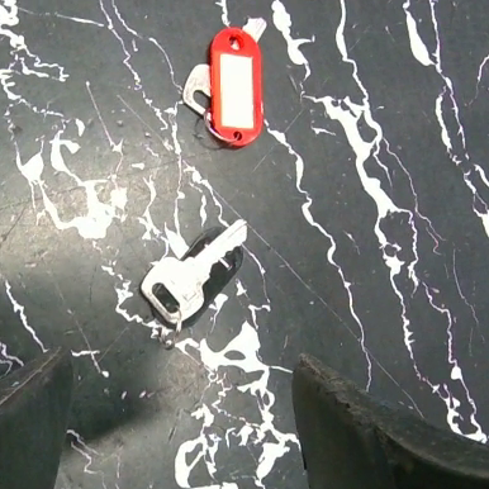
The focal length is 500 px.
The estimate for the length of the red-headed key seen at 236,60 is 5 centimeters.
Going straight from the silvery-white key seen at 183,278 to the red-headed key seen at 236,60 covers 9 centimeters.
